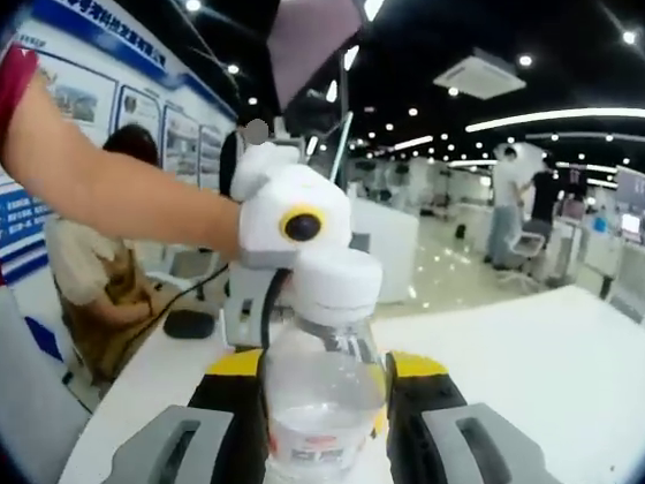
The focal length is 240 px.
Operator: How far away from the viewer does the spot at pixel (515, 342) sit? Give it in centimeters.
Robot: roughly 31.4 centimeters
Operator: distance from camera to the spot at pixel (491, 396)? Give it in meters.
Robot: roughly 0.216 meters
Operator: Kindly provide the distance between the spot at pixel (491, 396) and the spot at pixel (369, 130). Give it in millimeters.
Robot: roughly 4862 millimeters
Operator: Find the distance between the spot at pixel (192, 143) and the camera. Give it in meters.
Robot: roughly 2.758 meters
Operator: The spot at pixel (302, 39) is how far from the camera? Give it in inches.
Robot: roughly 17.6 inches
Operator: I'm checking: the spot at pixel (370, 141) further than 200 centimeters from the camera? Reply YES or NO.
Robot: YES
